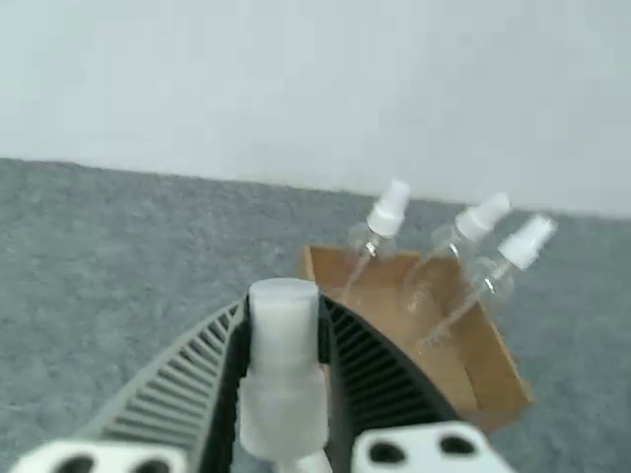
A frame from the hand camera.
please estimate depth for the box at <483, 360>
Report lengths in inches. 14.7
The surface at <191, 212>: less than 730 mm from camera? Yes.
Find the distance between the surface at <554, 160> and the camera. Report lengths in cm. 55.1
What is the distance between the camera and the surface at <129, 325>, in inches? 14.0
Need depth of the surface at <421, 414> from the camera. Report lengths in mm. 82
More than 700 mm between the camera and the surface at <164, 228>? No.
